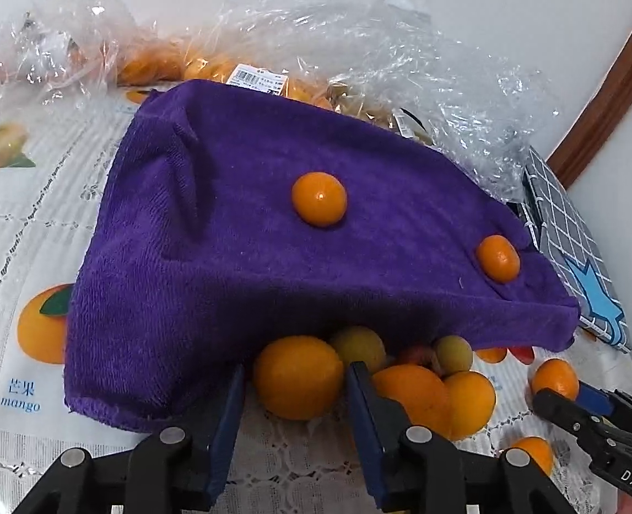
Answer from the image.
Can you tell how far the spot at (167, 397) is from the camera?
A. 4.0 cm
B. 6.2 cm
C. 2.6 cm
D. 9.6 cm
D.
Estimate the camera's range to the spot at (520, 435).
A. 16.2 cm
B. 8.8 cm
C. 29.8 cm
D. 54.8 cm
A.
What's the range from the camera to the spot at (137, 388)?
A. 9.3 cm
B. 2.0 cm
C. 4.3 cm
A.
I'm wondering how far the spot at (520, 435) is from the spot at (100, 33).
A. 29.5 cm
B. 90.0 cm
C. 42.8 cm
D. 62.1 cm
C.
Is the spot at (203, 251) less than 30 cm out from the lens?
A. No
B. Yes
B.
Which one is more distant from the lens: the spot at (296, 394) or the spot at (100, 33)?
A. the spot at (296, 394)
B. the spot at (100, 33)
B.
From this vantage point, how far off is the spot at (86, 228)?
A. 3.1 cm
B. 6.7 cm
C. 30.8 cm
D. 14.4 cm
D.
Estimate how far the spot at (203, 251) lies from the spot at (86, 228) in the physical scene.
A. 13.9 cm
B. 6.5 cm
B.
